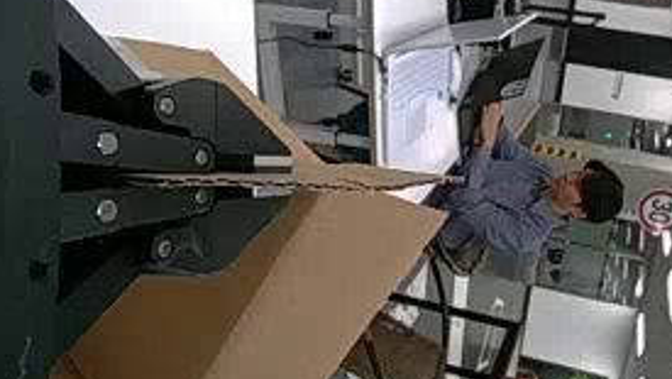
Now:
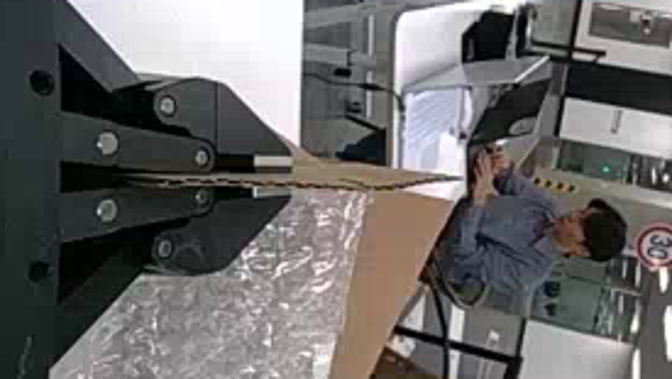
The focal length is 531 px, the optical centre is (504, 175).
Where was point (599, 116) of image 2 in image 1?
[600, 81]
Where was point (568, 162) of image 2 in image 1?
[569, 129]
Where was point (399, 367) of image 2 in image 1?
[398, 335]
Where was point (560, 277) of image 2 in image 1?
[564, 244]
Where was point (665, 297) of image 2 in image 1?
[668, 260]
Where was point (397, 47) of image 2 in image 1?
[375, 6]
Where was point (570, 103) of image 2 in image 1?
[571, 69]
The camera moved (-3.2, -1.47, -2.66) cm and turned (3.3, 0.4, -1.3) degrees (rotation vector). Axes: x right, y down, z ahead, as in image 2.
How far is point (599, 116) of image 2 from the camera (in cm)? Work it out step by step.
Same point in image 1: (600, 81)
Lens distortion: small
With the camera's turn undone = (600, 81) rotated by (-3.3, -0.4, 1.3) degrees = (597, 114)
Shift in x = 597 - 599 = -2 px, too small to triangulate
Depth by eye ≈ 972.5 cm
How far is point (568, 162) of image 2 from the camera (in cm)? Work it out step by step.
Same point in image 1: (569, 129)
Lens distortion: small
With the camera's turn undone = (569, 129) rotated by (-3.3, -0.4, 1.3) degrees = (566, 161)
Shift in x = 566 - 568 = -2 px, too small to triangulate
Depth by eye ≈ 996.8 cm
